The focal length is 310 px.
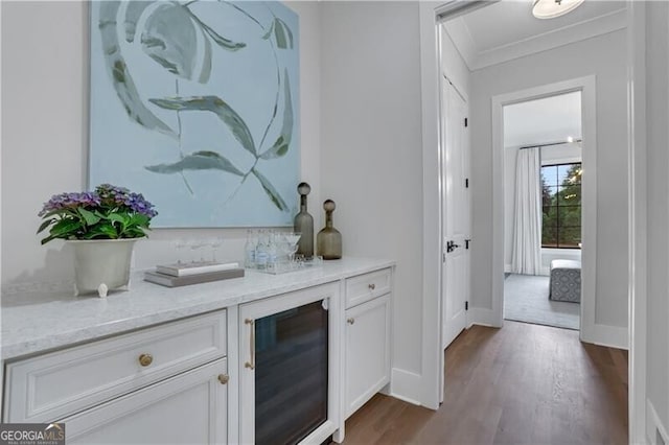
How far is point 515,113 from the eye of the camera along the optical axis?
4875mm

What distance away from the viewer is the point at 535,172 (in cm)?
649

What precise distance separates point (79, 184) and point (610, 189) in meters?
3.86

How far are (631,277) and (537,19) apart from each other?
2561mm

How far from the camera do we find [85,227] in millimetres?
1000

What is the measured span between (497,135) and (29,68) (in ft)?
11.9

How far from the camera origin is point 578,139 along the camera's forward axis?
5922 millimetres

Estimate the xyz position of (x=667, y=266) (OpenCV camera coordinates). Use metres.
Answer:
(1.20, 0.16, 1.13)

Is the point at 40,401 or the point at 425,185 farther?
the point at 425,185

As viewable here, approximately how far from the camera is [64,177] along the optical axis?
1181 mm

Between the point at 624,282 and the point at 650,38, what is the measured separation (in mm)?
2327

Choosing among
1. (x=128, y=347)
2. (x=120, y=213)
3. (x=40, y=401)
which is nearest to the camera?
(x=40, y=401)

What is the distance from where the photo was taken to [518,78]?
326 centimetres

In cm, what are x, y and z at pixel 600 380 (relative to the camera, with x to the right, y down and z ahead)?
(185, 110, 217)

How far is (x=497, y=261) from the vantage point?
10.8 ft

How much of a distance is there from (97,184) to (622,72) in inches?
158

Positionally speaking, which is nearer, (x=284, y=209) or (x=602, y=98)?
(x=284, y=209)

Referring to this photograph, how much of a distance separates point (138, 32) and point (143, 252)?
952 millimetres

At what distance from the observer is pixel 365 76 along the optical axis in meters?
2.11

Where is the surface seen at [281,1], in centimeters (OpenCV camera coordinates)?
(-34, -142, 200)

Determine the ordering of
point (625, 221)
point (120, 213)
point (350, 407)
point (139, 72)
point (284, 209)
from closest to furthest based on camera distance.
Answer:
point (120, 213) → point (139, 72) → point (350, 407) → point (284, 209) → point (625, 221)

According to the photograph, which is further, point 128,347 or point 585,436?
point 585,436

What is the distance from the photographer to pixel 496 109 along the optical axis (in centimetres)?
335
